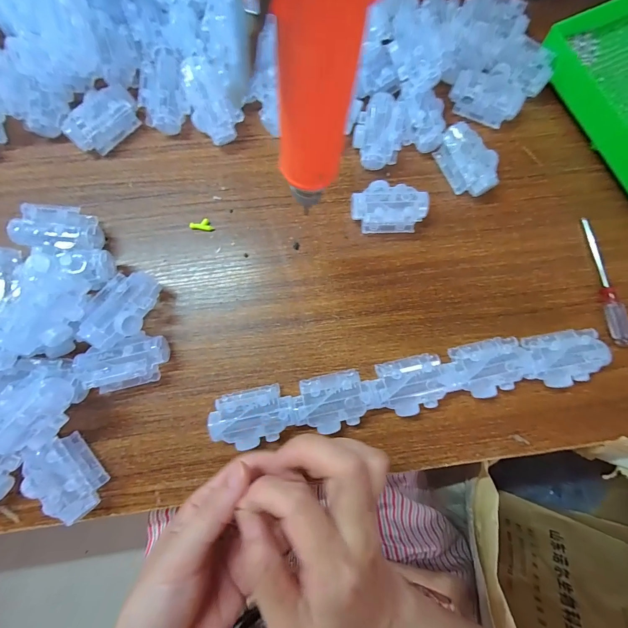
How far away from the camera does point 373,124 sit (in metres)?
0.306

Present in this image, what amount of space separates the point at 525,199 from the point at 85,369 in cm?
44.1

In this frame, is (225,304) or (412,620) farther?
(225,304)

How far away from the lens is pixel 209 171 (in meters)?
0.318

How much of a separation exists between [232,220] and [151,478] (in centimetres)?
24.3

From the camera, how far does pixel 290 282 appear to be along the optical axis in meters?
0.302

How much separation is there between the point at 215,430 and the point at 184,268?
0.151m

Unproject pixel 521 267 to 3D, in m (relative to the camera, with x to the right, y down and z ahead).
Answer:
(0.207, -0.047, 0.315)

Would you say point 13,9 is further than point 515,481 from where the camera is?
No

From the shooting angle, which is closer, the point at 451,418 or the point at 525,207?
the point at 451,418

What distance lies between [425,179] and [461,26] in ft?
0.436

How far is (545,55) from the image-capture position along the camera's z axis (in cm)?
31.8

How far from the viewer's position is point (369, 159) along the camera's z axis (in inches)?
12.25

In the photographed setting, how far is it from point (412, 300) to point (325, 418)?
5.47 inches

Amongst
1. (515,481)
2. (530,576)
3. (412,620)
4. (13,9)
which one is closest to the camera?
(412,620)

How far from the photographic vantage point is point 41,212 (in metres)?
0.274

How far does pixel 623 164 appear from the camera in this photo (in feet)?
1.019

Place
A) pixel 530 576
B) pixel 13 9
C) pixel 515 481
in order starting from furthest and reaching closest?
pixel 515 481
pixel 530 576
pixel 13 9

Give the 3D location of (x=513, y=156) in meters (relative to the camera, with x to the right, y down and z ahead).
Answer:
(0.210, -0.166, 0.332)

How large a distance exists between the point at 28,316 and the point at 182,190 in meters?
0.168

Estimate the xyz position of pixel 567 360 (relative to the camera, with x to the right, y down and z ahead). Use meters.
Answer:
(0.222, 0.040, 0.275)

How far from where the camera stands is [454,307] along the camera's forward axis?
0.305m

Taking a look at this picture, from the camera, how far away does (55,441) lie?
0.811 ft
